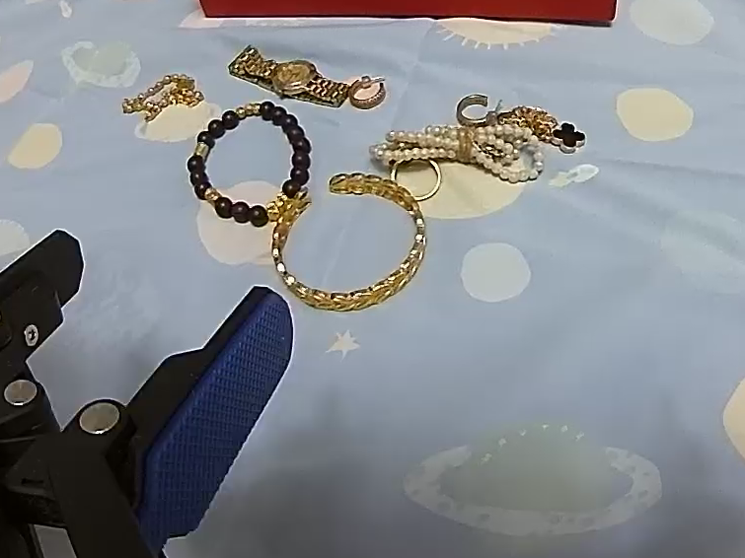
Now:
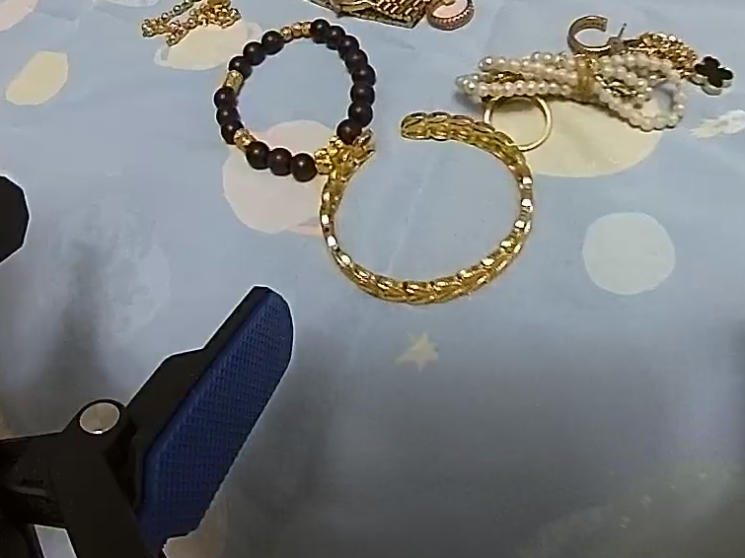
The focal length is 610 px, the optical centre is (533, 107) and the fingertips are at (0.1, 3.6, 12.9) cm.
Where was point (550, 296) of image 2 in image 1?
[436, 303]
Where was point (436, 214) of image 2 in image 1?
[355, 248]
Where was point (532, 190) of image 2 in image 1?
[425, 229]
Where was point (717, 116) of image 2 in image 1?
[569, 170]
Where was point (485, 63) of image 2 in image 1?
[390, 135]
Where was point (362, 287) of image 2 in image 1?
[303, 299]
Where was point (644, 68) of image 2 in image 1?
[510, 135]
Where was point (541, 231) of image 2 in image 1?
[431, 257]
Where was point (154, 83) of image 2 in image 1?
[136, 152]
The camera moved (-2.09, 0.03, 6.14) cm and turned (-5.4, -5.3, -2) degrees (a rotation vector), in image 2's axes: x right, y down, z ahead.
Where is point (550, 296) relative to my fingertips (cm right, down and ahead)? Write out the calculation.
In image 1: (436, 303)
Lens distortion: too large to triangulate
Depth by eye: about 14.7 cm
Right of the camera = (x - centre x) * depth / focal length = (550 - 533) * 14.7 / 610 = 0.4 cm
Down from the camera = (y - centre y) * depth / focal length = (296 - 107) * 14.7 / 610 = 4.6 cm
From the fingertips = (right, down, depth) - fingertips = (0.4, 4.6, 14.7) - (0.1, 3.6, 12.9) = (0.3, 1.0, 1.8) cm
Would closing now pinch that exact spot? maybe
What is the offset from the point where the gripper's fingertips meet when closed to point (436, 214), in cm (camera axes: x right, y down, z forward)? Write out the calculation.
In image 1: (355, 248)
Lens distortion: too large to triangulate
Depth by eye: about 16.3 cm
Right of the camera = (x - centre x) * depth / focal length = (436 - 533) * 16.3 / 610 = -2.6 cm
Down from the camera = (y - centre y) * depth / focal length = (214 - 107) * 16.3 / 610 = 2.9 cm
From the fingertips = (right, down, depth) - fingertips = (-2.6, 2.9, 16.3) - (0.1, 3.6, 12.9) = (-2.7, -0.7, 3.4) cm
Would closing now pinch that exact spot? no
